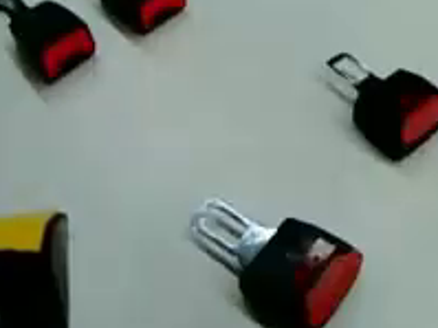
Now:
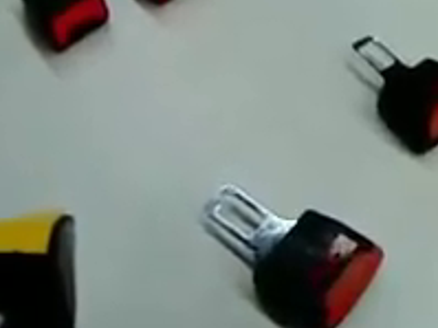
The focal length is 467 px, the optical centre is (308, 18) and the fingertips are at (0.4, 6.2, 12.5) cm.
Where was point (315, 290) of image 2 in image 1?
[297, 293]
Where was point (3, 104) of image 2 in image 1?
out of view
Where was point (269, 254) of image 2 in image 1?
[253, 261]
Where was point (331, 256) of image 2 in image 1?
[309, 259]
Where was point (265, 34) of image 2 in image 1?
[244, 56]
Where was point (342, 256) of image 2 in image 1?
[320, 259]
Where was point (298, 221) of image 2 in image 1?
[278, 229]
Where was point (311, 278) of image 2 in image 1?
[293, 282]
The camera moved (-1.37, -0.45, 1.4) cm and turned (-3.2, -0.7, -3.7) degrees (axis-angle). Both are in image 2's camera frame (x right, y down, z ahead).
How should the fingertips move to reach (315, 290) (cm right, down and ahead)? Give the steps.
Same point in image 1: (297, 293)
Lens distortion: too large to triangulate
Depth by eye ≈ 18.0 cm
Right of the camera ≈ 0.3 cm
Down from the camera ≈ 11.9 cm
Offset = (right, down, depth) - fingertips = (0.3, 11.9, 18.0) - (0.4, 6.2, 12.5) = (-0.1, 5.7, 5.5) cm
Would the fingertips close on that exact spot? no
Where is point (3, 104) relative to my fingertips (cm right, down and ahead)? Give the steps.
Same point in image 1: out of view, so can't triangulate
Depth by eye ≈ 25.7 cm
Right of the camera ≈ -20.2 cm
Down from the camera ≈ 5.7 cm
Offset = (right, down, depth) - fingertips = (-20.2, 5.7, 25.7) - (0.4, 6.2, 12.5) = (-20.6, -0.5, 13.2) cm
Would the fingertips close on that exact spot? no
